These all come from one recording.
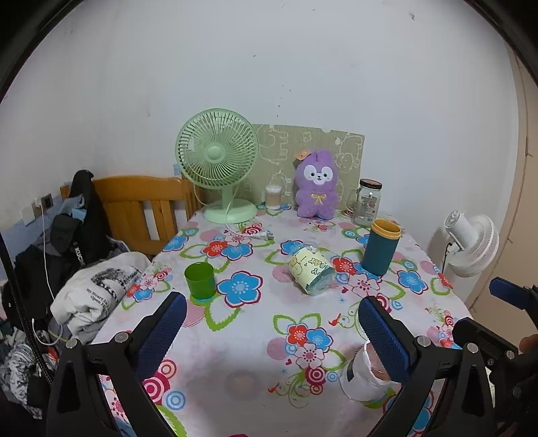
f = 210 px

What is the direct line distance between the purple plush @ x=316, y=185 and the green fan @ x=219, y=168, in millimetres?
294
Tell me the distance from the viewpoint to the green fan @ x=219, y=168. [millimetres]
487
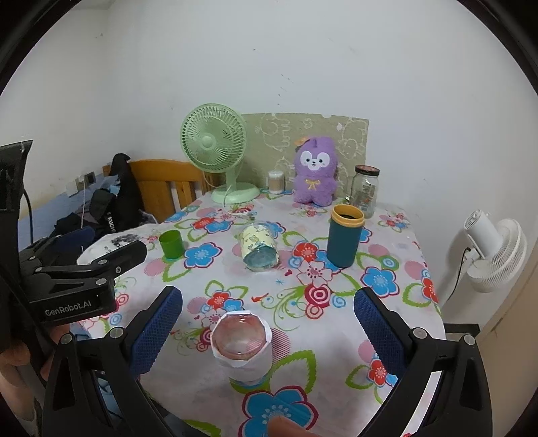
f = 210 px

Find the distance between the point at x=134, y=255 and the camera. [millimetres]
137
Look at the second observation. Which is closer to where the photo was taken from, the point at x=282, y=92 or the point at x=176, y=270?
point at x=176, y=270
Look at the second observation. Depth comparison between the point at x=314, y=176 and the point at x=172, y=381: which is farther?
point at x=314, y=176
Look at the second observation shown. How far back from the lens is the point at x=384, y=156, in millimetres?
575
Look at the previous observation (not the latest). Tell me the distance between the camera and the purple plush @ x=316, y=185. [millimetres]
608
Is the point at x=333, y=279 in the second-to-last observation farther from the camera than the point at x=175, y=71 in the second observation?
nope
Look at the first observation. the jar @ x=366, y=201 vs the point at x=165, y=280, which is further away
jar @ x=366, y=201
